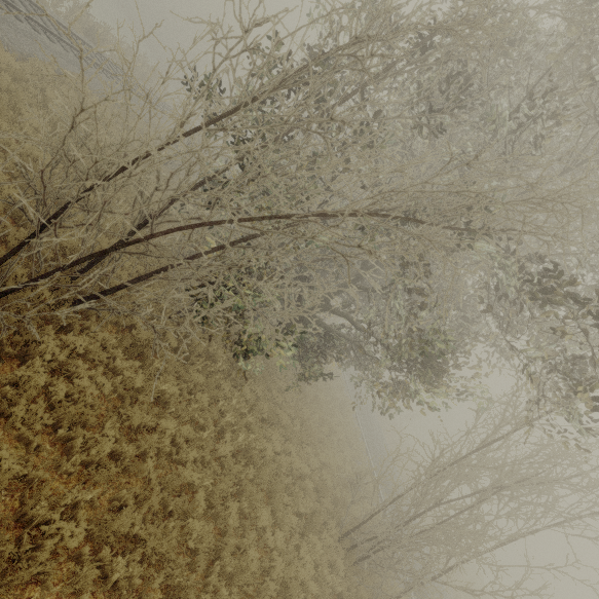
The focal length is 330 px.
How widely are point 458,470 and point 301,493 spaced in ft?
17.4

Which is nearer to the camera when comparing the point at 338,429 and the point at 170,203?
the point at 170,203

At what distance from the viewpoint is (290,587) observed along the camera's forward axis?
8.04m

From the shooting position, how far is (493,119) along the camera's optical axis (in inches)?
269

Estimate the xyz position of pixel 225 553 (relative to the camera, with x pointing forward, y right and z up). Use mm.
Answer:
(6737, -1565, -5349)

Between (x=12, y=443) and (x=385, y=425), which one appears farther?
(x=385, y=425)

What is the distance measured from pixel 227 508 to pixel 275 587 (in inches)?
80.2

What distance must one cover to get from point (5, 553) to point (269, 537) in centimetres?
600

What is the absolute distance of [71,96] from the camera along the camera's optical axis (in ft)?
44.4

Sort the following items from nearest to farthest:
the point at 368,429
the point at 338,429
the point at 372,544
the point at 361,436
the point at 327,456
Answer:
1. the point at 372,544
2. the point at 327,456
3. the point at 338,429
4. the point at 361,436
5. the point at 368,429

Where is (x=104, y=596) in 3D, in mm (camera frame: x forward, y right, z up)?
(4709, -2912, -4426)

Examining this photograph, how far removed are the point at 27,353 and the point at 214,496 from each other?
4884mm

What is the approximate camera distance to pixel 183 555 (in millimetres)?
6250

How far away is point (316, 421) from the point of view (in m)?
17.4

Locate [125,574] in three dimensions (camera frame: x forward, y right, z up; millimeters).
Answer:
(4831, -2649, -4197)

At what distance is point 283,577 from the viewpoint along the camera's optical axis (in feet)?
26.1

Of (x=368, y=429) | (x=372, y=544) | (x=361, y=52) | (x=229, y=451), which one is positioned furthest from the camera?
(x=368, y=429)

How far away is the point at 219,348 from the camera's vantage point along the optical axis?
449 inches

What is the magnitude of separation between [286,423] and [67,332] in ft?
29.8

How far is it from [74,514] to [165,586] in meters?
2.17

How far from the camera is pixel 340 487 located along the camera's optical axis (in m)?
14.8

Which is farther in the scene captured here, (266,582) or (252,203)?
(266,582)
